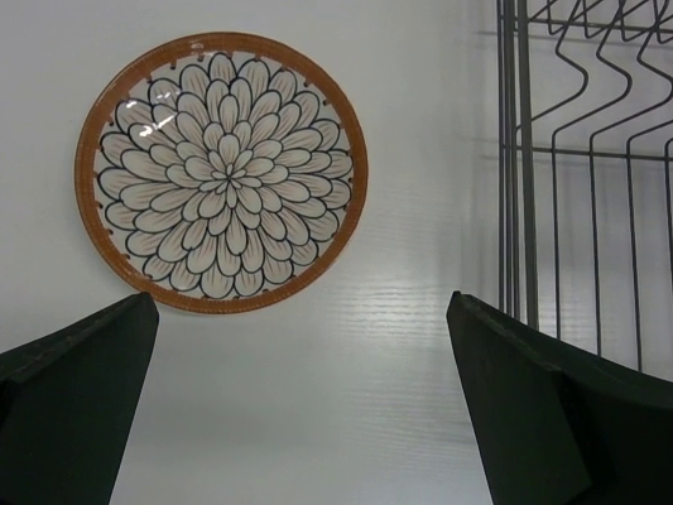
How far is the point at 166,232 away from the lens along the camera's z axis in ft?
1.170

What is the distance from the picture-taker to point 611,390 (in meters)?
0.075

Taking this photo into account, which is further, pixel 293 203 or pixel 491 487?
pixel 293 203

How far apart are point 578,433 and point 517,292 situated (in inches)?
12.22

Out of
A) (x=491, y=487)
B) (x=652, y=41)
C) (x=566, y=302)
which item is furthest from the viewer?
(x=652, y=41)

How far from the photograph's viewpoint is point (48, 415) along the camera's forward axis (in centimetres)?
9.3

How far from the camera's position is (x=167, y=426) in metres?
0.345

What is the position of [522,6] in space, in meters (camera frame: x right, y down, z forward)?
(0.155, -0.205, 0.410)

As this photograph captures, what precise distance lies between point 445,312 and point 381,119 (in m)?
0.157

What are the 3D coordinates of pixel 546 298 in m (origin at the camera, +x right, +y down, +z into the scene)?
(0.159, 0.035, 0.379)

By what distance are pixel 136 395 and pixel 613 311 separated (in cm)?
36.3

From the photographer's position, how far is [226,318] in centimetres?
35.8

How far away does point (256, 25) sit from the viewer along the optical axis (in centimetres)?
39.1

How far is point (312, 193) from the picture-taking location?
37.1 centimetres

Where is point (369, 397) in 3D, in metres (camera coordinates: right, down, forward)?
(0.023, 0.104, 0.360)

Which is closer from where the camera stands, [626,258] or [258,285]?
[258,285]

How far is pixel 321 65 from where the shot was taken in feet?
1.282

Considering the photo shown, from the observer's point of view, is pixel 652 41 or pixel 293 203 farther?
pixel 652 41

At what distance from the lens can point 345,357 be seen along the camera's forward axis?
36.2cm

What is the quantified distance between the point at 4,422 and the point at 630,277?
41.8 centimetres

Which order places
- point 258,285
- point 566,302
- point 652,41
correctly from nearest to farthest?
point 258,285 < point 566,302 < point 652,41

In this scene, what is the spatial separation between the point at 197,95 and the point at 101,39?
0.092m

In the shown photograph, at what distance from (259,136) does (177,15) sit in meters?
0.123
